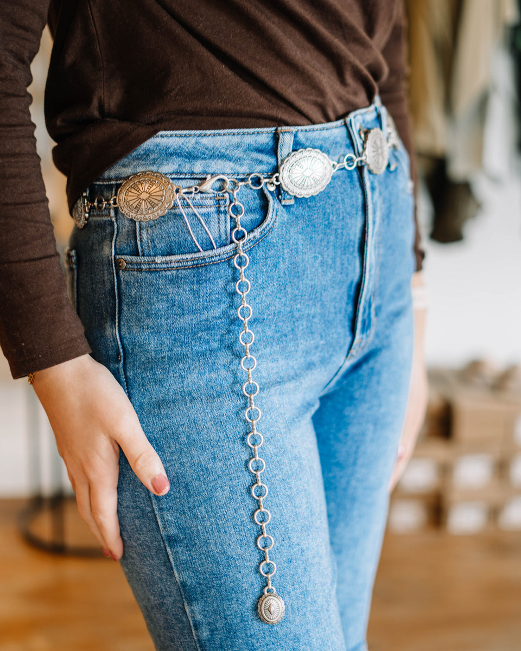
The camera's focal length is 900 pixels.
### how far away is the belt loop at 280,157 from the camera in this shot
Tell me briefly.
Approximately 74.9 centimetres.

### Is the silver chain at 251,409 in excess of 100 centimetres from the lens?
No

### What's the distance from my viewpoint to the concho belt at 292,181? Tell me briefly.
The depth is 74.5 centimetres.

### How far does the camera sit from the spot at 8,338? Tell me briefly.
About 71.2 centimetres from the camera.

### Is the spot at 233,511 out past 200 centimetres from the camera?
No

